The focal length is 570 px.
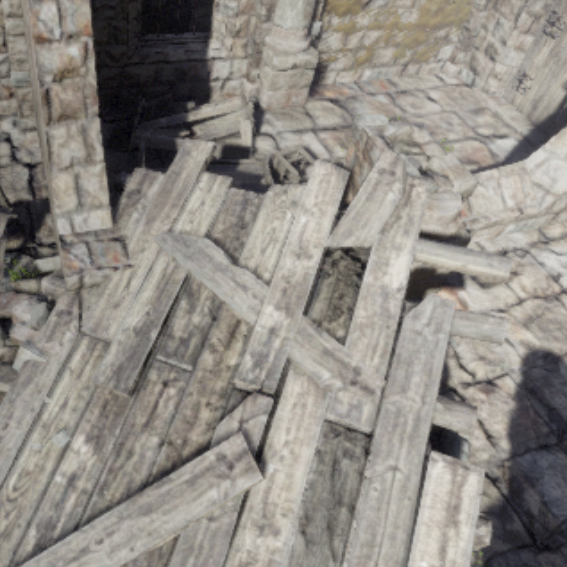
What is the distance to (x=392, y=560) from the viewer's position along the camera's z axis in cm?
562

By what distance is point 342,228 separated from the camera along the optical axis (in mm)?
7105

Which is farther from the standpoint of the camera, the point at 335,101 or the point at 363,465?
the point at 335,101

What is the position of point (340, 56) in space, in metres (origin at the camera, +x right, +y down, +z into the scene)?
(1.22, -5.00, 12.22)

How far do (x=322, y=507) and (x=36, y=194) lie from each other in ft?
20.9

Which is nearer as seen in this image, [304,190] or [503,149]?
[304,190]

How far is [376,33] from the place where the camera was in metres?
12.1

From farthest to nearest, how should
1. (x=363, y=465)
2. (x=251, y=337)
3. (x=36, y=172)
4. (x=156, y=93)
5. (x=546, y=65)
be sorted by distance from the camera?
(x=546, y=65), (x=156, y=93), (x=36, y=172), (x=251, y=337), (x=363, y=465)

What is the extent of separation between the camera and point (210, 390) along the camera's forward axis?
6401mm

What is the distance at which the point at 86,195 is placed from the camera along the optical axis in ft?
23.6

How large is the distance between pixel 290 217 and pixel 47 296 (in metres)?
3.34

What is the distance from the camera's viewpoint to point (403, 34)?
12495 millimetres

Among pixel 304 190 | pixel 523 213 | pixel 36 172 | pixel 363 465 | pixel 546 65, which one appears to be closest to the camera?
pixel 363 465

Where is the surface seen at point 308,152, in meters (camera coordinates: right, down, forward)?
(0.44, -2.56, 10.92)

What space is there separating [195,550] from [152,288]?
279 cm

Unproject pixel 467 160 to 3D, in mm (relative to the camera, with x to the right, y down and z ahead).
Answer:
(3603, -2547, 11816)

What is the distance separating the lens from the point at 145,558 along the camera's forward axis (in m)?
5.64

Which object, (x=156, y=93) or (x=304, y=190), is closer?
(x=304, y=190)

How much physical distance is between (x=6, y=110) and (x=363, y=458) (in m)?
8.55

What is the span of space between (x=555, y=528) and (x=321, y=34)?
9144mm

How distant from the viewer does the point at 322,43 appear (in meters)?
11.7

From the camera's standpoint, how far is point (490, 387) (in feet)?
27.8

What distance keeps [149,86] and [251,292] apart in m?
6.07
